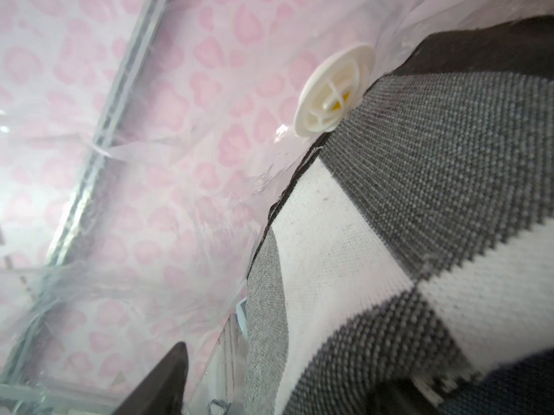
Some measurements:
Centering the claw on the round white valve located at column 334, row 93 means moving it 29mm right and 85mm up.
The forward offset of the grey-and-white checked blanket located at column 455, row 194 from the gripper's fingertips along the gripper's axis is 27mm.
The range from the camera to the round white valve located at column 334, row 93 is 119mm.
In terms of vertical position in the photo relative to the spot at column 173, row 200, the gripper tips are further down.
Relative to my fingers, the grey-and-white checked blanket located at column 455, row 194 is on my right.
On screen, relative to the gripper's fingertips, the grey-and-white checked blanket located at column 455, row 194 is higher.
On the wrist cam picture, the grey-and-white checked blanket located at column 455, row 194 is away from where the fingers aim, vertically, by 53mm up.
